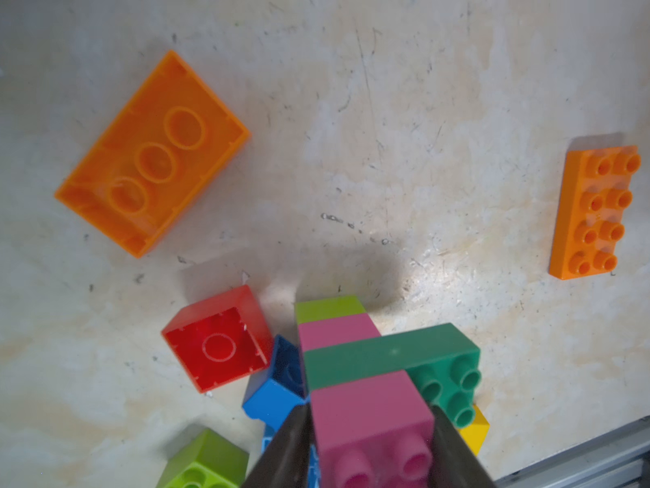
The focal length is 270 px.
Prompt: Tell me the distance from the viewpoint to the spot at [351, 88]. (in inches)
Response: approximately 4.4 in

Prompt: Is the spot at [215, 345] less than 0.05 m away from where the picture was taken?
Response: nope

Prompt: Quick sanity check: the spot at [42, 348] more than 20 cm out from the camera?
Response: nope

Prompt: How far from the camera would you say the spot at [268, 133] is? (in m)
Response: approximately 0.116 m

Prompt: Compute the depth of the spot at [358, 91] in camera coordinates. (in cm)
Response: approximately 11.3 cm

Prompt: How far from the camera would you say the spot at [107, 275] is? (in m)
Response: approximately 0.128 m

